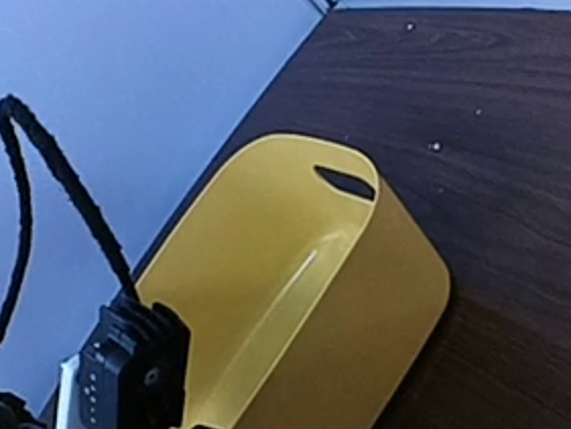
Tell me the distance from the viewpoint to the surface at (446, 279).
46.6 centimetres
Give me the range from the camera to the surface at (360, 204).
53.8 centimetres
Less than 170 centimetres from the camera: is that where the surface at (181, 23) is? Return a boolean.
true
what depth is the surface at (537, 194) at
47.9 centimetres
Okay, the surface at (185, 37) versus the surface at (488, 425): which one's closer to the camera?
the surface at (488, 425)
